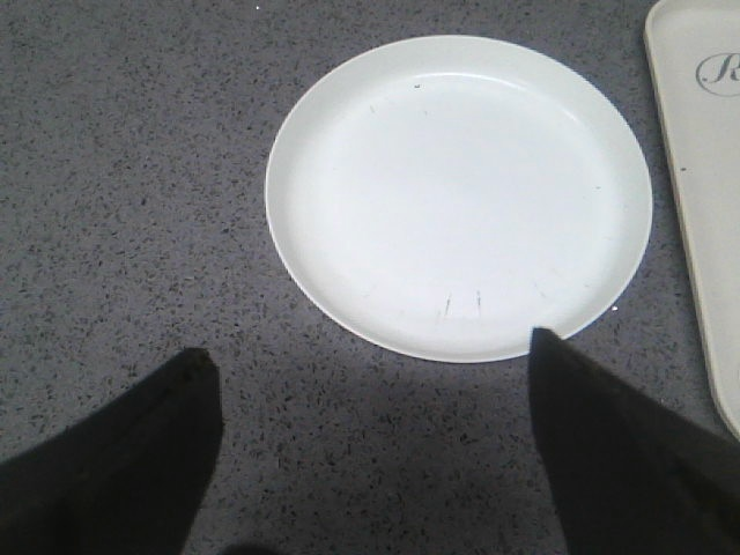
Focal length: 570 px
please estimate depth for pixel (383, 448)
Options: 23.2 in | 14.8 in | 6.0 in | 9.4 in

9.4 in

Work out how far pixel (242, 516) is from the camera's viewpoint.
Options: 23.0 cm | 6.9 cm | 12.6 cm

23.0 cm

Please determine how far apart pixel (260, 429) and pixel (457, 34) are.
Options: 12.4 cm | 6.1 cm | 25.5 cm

25.5 cm

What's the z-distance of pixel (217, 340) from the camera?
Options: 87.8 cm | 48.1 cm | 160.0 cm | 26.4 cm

26.4 cm

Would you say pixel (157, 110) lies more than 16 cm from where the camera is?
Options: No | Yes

Yes

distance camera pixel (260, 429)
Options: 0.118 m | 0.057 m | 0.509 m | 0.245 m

0.245 m

